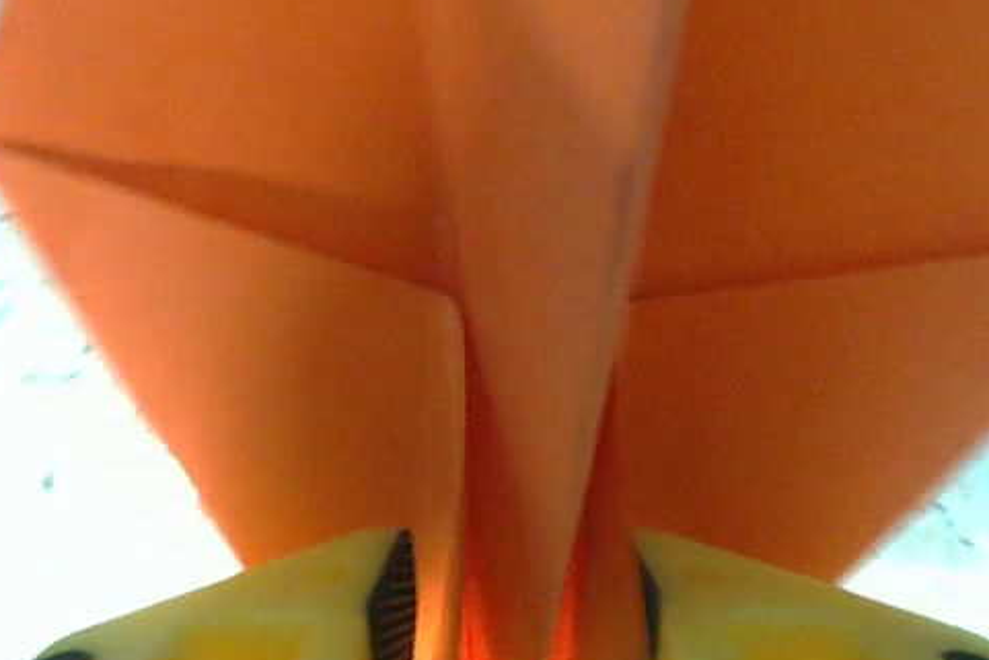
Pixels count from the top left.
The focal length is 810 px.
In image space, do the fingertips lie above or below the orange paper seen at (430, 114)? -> below
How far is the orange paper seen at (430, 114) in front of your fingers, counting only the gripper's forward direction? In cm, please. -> 2.1 cm
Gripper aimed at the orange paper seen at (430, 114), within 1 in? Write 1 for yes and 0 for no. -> 0
